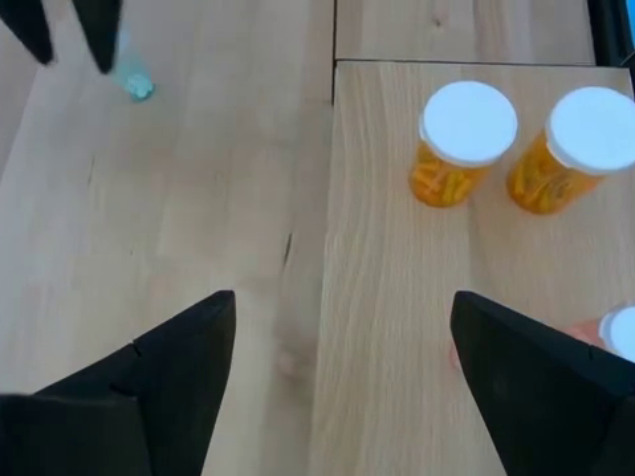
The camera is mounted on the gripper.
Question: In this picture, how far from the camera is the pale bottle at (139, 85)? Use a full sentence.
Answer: Looking through the camera, the pale bottle at (139, 85) is about 35.5 cm away.

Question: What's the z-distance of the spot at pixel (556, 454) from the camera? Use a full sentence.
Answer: The estimated depth of the spot at pixel (556, 454) from the camera is 6.9 cm.

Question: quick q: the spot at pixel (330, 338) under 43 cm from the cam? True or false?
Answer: true

